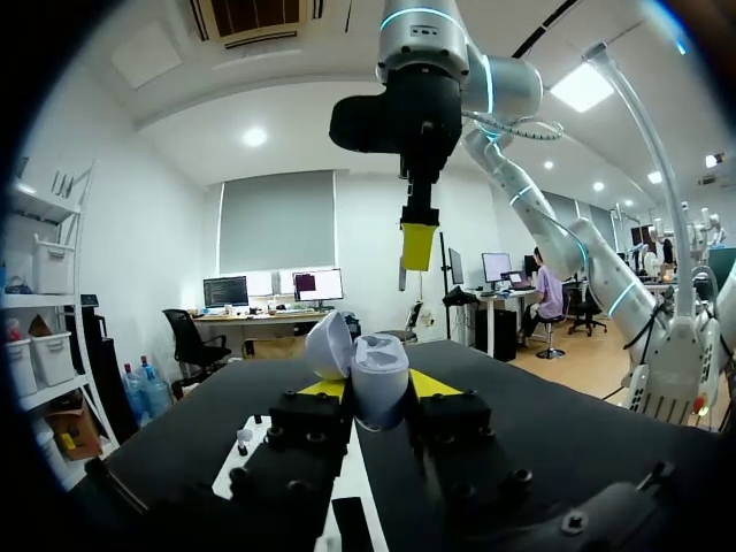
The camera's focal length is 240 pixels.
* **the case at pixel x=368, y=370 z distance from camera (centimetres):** 10.3
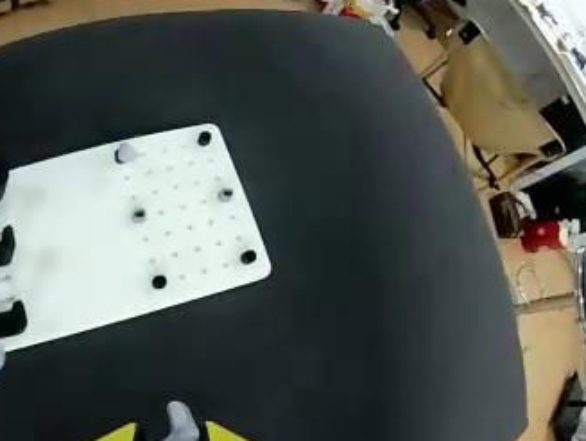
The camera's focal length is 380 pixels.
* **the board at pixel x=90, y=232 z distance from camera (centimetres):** 28.1
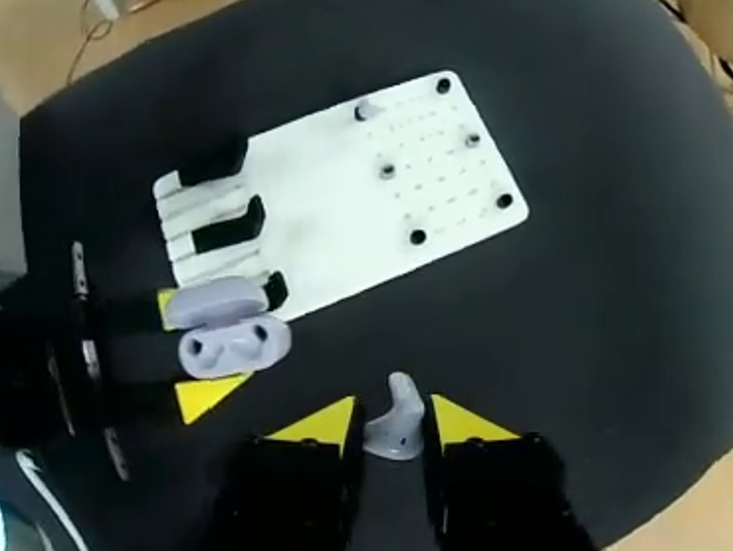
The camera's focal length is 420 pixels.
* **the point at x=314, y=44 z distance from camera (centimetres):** 36.8
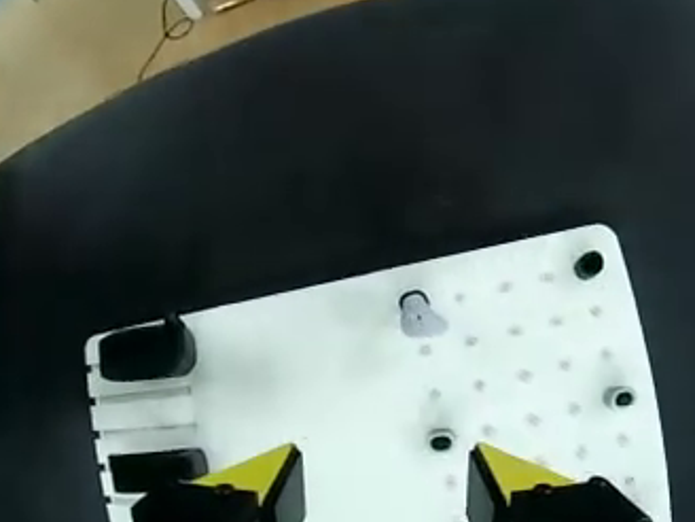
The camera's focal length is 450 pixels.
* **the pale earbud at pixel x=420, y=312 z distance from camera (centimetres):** 17.1
